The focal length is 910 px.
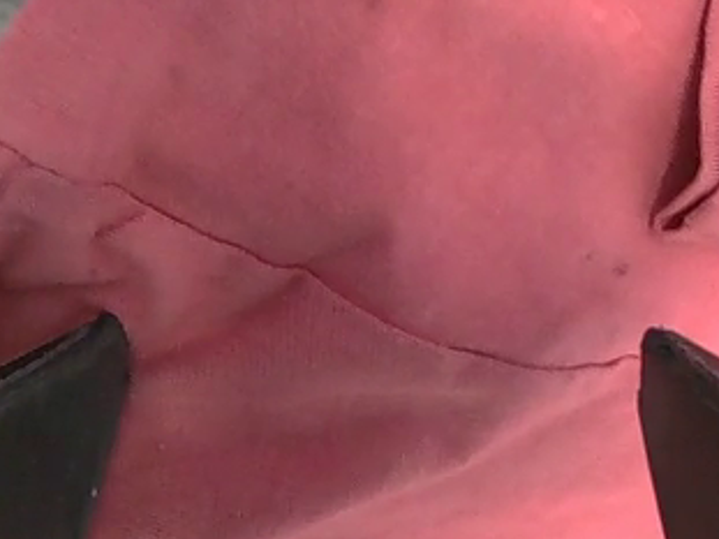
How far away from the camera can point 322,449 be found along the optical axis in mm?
166

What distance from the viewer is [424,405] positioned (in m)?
0.170

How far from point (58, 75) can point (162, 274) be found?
0.035 m

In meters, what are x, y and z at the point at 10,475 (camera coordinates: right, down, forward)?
(-0.042, 0.025, 0.113)

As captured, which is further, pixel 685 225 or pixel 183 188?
pixel 685 225

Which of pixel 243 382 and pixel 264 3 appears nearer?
pixel 264 3

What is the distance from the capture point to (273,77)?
0.463 ft

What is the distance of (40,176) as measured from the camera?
0.131 m

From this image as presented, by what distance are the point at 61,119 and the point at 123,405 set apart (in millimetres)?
49

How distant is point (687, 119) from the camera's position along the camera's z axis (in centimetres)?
16.3

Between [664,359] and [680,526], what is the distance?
24 mm

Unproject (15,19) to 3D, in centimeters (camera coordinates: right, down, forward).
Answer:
(-4.7, -3.4, 12.4)

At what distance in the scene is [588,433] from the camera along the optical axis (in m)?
0.189

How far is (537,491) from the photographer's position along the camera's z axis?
19.1 cm

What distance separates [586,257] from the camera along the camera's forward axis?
17.0 centimetres

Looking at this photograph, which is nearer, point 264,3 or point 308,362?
point 264,3

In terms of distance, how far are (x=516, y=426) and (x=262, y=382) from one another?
53mm

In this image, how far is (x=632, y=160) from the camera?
0.539ft

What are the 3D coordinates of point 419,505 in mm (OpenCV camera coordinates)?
(12, 47, 183)
